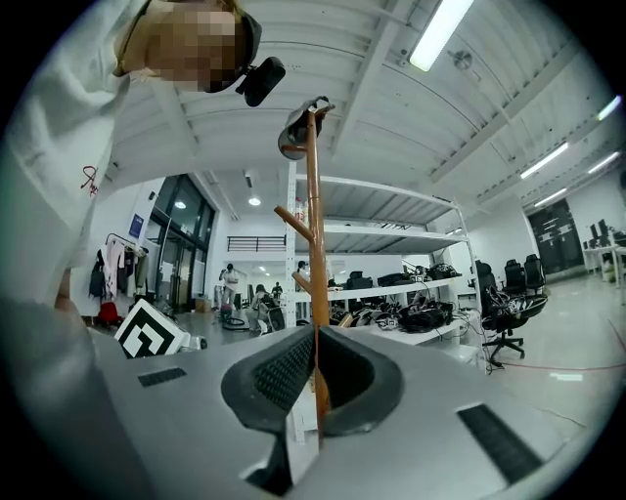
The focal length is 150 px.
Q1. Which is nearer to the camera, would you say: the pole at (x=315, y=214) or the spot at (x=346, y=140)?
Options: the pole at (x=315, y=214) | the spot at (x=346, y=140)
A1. the pole at (x=315, y=214)

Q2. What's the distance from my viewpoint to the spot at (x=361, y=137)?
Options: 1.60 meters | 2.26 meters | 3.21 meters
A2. 1.60 meters

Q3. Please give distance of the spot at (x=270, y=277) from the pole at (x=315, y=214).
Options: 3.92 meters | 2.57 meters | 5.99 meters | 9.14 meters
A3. 5.99 meters

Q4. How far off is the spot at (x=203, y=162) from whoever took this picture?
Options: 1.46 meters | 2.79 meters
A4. 1.46 meters

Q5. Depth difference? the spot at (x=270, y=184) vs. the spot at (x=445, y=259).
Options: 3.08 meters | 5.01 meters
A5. 3.08 meters

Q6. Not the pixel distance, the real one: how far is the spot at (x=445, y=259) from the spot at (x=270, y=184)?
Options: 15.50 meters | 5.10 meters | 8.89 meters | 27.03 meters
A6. 5.10 meters

